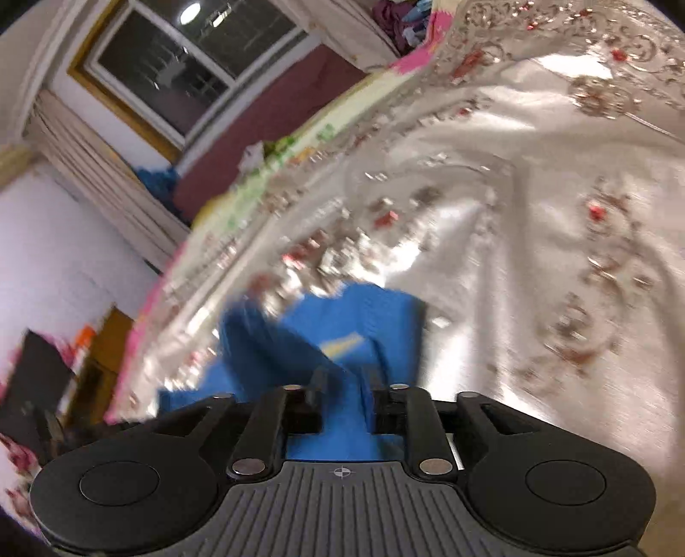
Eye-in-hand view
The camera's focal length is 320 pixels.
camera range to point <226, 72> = 181 centimetres
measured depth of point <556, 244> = 20 centimetres
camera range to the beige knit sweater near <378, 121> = No beige knit sweater visible
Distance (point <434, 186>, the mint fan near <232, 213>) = Mint fan not found
